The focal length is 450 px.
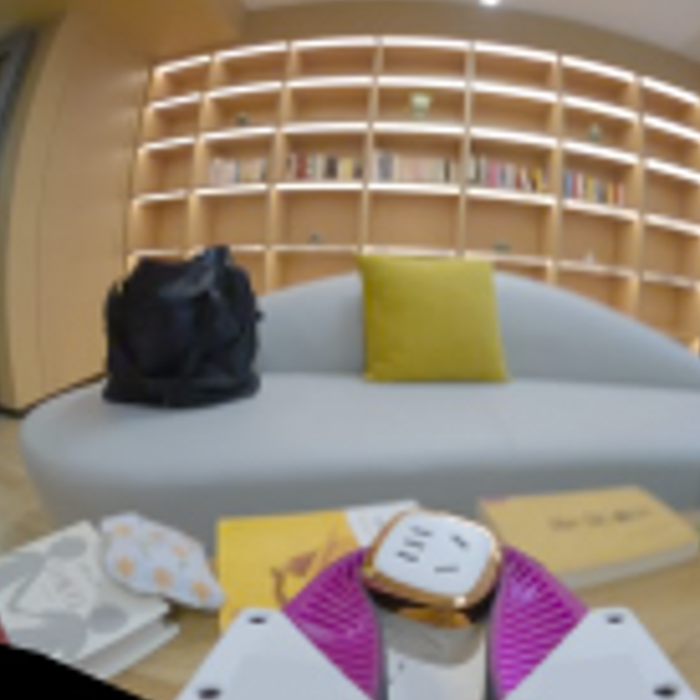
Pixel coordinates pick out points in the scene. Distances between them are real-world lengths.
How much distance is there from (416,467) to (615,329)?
0.93 m

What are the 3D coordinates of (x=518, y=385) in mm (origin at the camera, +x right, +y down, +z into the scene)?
(466, 97, 1180)

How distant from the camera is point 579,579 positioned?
298 mm

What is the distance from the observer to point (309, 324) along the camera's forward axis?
4.199 ft

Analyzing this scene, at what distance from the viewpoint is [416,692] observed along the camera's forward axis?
0.630 ft

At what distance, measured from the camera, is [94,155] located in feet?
6.94

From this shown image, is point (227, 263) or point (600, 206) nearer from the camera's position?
point (227, 263)

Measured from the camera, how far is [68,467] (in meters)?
0.64

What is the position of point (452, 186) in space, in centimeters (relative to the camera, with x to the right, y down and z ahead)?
(57.1, -97.9, 248.2)

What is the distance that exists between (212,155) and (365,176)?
1043mm

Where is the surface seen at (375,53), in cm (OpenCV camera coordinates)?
(6.3, -183.1, 231.6)

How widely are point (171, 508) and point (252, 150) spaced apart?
2572 millimetres

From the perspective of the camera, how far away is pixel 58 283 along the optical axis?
2.04 meters

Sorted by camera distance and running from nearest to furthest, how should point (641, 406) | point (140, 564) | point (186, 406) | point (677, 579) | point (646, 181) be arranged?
point (140, 564) → point (677, 579) → point (186, 406) → point (641, 406) → point (646, 181)

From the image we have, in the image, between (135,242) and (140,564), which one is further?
(135,242)

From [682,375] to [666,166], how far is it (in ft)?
6.24

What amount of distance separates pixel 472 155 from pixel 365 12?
122.0 centimetres

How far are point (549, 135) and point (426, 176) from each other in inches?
31.48

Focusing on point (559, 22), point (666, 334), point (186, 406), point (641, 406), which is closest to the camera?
point (186, 406)

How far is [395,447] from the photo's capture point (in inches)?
29.70

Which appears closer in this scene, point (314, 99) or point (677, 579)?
point (677, 579)

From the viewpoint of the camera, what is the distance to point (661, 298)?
255.0cm

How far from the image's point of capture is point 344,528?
0.39 m
